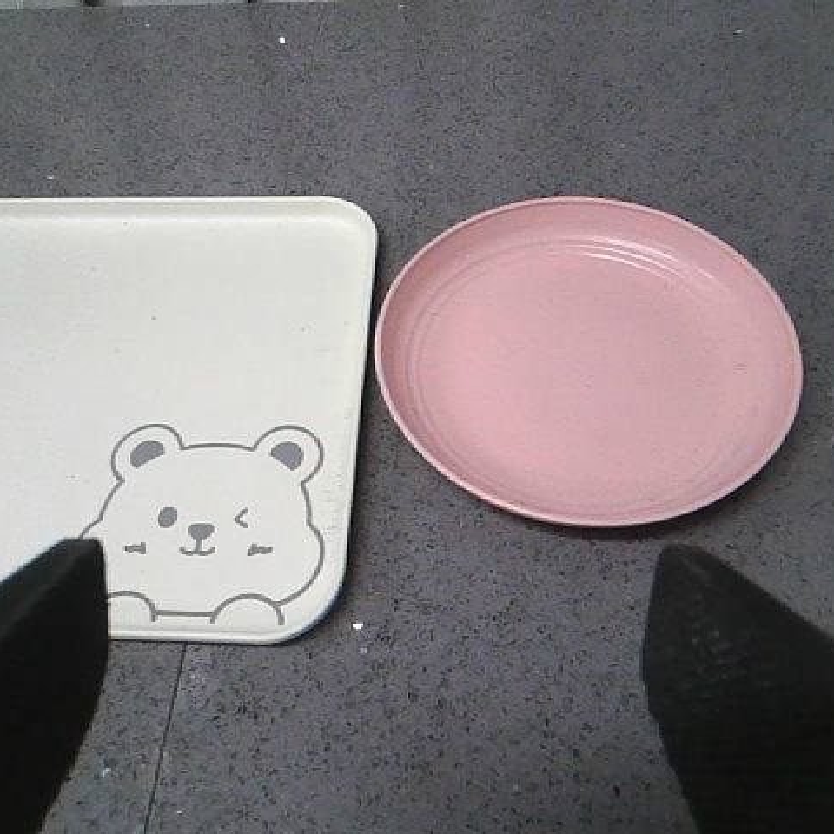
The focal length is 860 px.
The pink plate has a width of 19.6 cm.
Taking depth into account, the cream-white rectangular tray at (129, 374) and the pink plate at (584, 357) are 23.7 cm apart.
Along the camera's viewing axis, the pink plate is 44.0 cm out.
